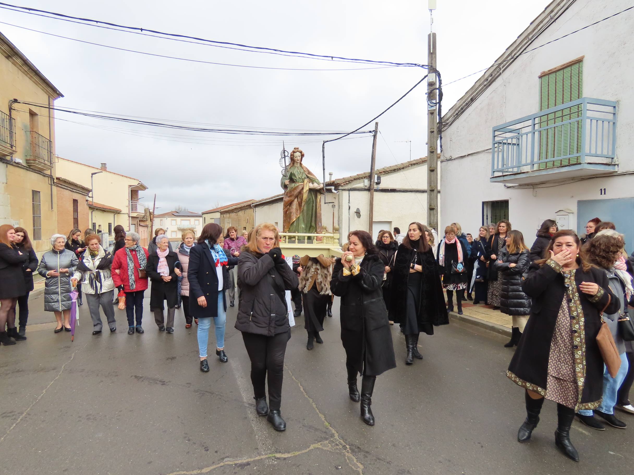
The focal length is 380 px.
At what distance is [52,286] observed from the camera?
19.4 ft

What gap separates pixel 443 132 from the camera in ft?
39.7

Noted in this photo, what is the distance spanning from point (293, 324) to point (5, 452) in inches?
147

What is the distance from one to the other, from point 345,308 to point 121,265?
4.34m

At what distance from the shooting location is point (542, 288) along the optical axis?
2.65 metres

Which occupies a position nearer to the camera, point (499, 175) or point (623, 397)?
point (623, 397)

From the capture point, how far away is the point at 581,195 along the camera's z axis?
8203 millimetres

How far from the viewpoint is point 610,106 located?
24.3 feet

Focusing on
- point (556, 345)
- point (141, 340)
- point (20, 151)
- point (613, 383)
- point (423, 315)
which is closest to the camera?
point (556, 345)

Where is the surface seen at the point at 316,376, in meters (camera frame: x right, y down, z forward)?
(0.00, 1.56, 4.27)

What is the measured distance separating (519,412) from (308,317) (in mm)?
2801

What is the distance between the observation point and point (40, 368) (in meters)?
4.56

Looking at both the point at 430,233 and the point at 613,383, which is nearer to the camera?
the point at 613,383

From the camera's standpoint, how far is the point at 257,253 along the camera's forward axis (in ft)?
10.8

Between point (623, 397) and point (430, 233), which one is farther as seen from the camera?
point (430, 233)

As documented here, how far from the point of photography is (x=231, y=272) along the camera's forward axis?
8383 millimetres

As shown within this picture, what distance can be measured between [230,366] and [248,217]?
25125mm

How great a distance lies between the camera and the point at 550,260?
8.69 ft

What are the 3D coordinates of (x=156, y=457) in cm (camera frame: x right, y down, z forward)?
(-116, 158, 273)

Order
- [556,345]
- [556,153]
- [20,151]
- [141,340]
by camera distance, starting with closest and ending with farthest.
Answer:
[556,345], [141,340], [556,153], [20,151]

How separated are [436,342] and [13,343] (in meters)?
6.14

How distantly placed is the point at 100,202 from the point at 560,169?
127 feet

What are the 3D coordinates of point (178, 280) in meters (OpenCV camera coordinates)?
(-2.41, 0.76, 6.62)
